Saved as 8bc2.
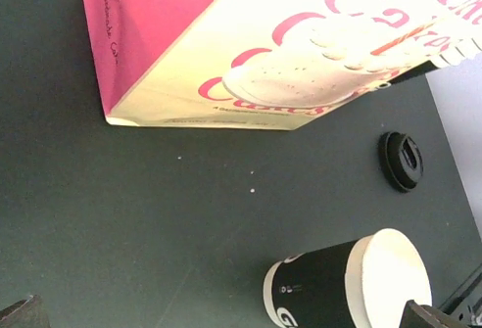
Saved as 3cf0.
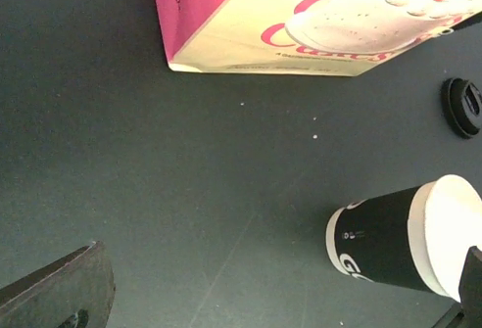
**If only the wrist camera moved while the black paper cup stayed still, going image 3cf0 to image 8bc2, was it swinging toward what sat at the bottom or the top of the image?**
the top

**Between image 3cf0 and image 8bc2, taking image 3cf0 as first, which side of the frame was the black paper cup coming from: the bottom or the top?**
the top

